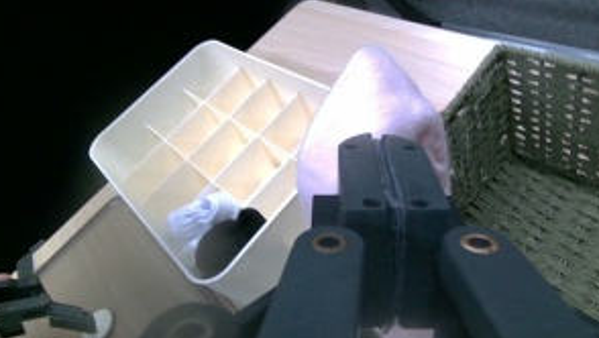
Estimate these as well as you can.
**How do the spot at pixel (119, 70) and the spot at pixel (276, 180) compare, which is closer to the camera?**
spot at pixel (276, 180)

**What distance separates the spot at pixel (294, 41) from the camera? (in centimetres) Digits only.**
61.5

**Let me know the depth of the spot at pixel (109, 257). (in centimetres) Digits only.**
51.7

